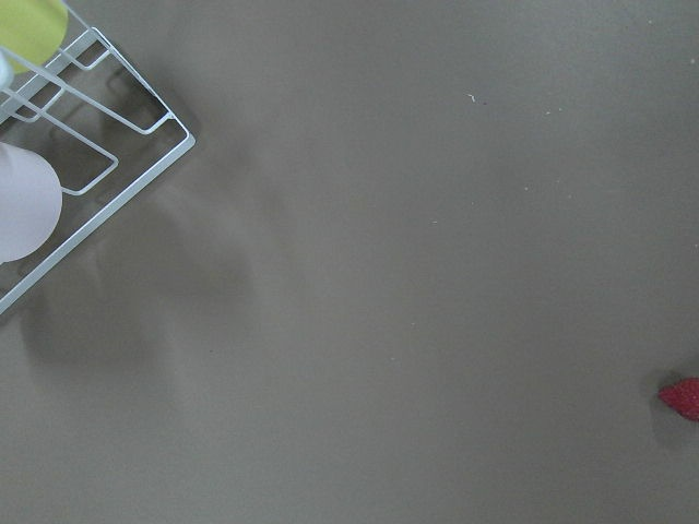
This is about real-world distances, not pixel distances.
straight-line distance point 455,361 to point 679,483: 0.18 metres.
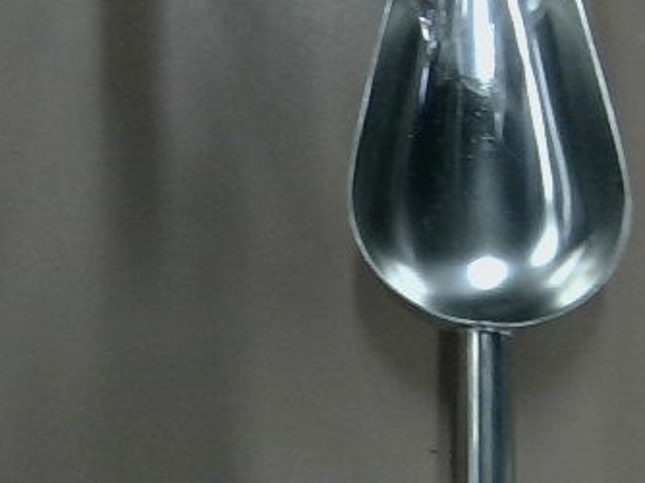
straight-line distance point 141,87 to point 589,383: 0.21 metres.
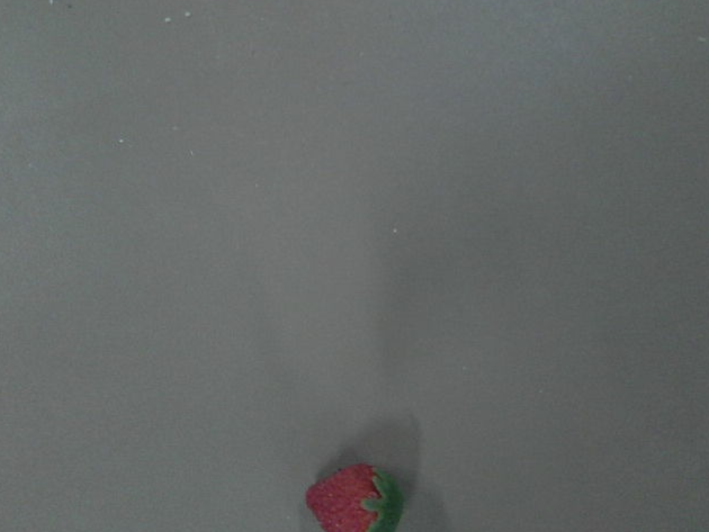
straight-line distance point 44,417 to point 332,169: 0.16 metres.
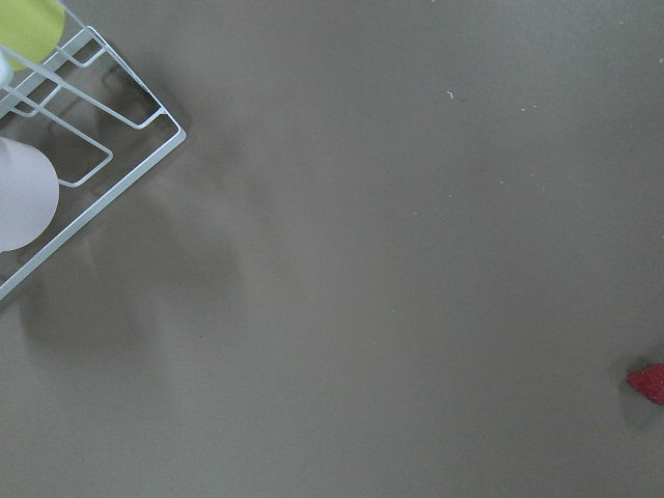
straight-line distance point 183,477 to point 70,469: 0.09 metres.
